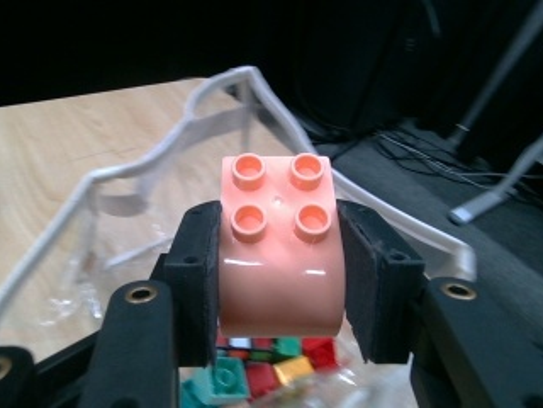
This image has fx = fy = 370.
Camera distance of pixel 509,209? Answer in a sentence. From the lens, pixel 509,209 is about 5.8 ft away.
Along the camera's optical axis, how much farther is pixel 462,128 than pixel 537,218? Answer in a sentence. Pixel 462,128 is farther from the camera than pixel 537,218 by 0.9 ft.
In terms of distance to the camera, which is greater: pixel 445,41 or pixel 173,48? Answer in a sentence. Of pixel 445,41 and pixel 173,48, the one sitting further away is pixel 445,41.
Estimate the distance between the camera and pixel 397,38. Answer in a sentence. From the viewpoint of this photo, pixel 397,38 is 4.7 ft away.
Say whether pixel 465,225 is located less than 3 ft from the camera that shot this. Nope
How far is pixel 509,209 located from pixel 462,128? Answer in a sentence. As the crow flies, pixel 509,209 to pixel 462,128 is 1.7 ft.
